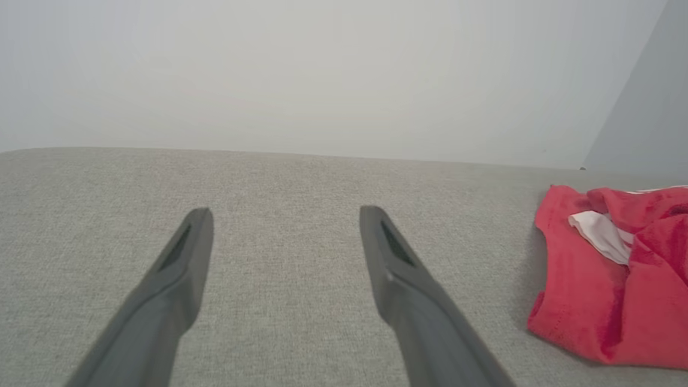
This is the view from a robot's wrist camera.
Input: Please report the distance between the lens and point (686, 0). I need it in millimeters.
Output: That's 695 millimeters.
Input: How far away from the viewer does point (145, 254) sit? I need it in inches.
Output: Roughly 10.4 inches.
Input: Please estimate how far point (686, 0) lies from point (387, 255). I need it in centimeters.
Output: That's roughly 92.9 centimeters.
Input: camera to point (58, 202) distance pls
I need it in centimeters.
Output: The depth is 30.2 centimeters.
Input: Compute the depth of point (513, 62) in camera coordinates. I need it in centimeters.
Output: 67.9 centimeters, roughly.
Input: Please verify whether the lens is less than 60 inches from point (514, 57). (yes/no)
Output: Yes.
